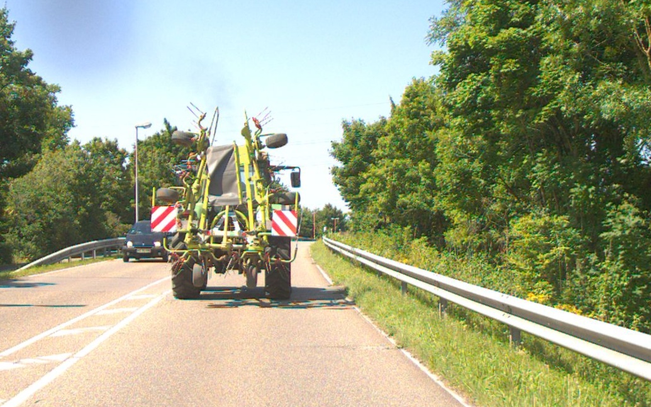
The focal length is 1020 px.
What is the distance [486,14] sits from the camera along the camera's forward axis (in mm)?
21964

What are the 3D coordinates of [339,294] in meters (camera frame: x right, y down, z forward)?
(0.28, 1.77, 20.65)

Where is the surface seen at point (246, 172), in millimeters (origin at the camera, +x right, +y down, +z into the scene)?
(-1386, -514, 17671)

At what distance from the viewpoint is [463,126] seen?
2405 cm

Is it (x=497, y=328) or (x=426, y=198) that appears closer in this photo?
(x=497, y=328)

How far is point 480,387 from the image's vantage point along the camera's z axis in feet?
29.2

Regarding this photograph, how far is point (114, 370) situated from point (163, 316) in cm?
564

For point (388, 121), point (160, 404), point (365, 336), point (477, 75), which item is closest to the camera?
point (160, 404)

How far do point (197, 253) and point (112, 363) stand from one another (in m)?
6.87

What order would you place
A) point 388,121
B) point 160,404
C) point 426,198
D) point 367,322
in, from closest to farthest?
point 160,404 → point 367,322 → point 426,198 → point 388,121

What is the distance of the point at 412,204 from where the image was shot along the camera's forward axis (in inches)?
1919

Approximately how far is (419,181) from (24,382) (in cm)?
4105

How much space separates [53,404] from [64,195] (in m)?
51.2

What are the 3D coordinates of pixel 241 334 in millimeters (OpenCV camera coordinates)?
(-1128, 1667, 13542)

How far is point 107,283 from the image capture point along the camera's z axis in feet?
76.6

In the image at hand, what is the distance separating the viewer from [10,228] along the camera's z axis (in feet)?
172

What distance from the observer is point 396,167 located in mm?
49687

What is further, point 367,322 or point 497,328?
point 367,322

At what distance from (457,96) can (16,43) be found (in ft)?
73.5

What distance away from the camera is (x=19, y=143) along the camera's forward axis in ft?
126

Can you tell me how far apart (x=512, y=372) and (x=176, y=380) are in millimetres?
3062

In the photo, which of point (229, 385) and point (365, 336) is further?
point (365, 336)

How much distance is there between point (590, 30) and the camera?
683 inches
